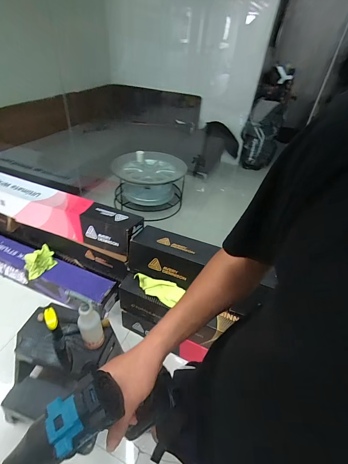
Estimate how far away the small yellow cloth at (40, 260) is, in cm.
164.7
